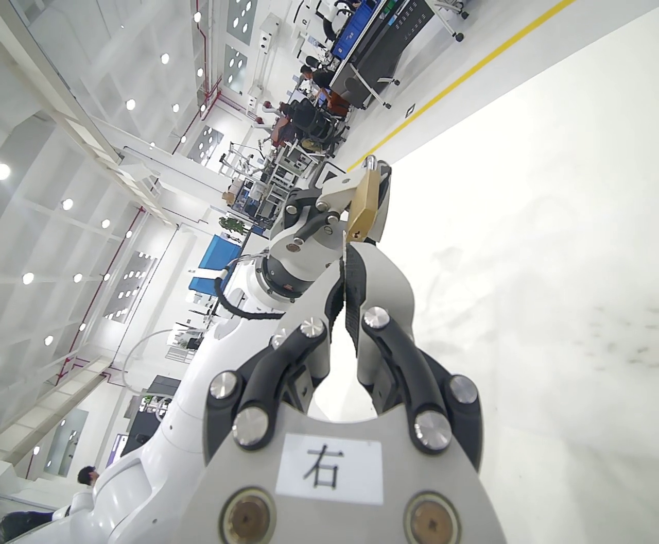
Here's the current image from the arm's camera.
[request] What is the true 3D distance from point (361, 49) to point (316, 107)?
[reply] 1.63 metres.
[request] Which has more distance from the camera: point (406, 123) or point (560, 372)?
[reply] Point (406, 123).
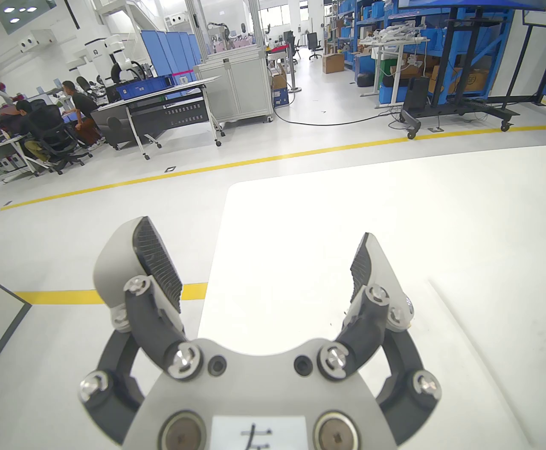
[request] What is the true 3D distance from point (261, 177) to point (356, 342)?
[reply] 1.92 metres.
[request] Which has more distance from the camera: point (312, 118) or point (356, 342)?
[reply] Point (312, 118).
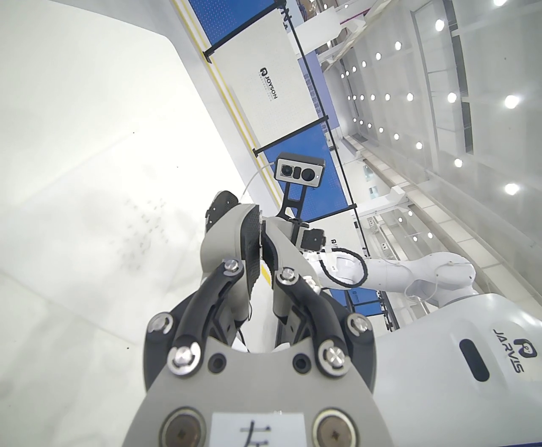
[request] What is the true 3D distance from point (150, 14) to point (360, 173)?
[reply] 6.83 metres.
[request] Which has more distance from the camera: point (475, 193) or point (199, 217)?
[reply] Point (475, 193).
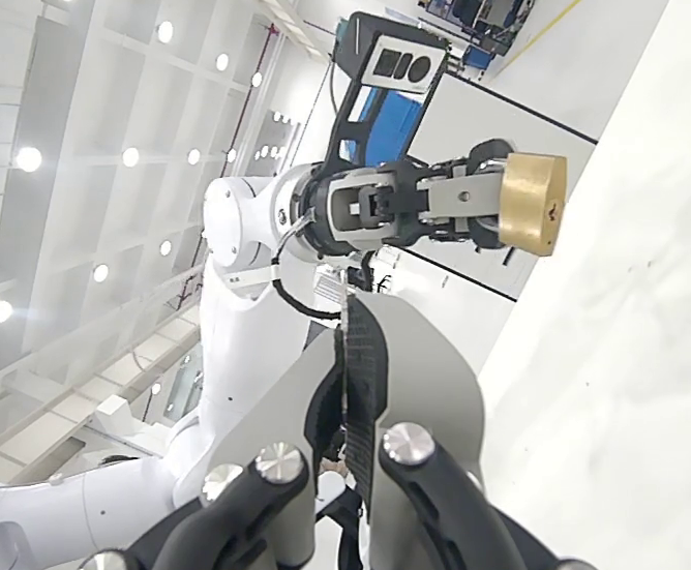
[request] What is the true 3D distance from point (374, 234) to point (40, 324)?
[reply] 5.01 metres.
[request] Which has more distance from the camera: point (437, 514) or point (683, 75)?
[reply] Point (683, 75).
